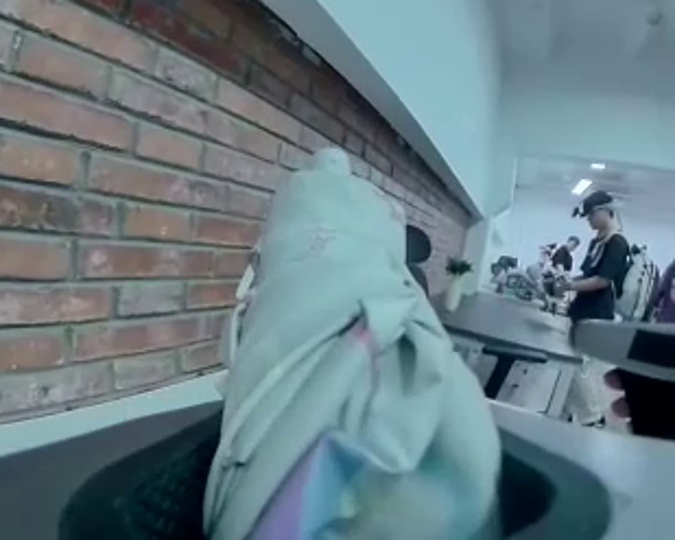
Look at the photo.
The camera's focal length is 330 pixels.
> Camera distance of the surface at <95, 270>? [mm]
Roughly 386 mm from the viewpoint.
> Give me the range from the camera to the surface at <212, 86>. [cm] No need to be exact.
The surface at <212, 86> sits about 48 cm away.
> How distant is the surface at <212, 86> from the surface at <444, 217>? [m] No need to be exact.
Just about 1.84 m.
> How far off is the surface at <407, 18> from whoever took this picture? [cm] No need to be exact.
Approximately 73 cm.
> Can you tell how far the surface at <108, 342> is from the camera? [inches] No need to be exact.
17 in.
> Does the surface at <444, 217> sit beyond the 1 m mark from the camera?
Yes.
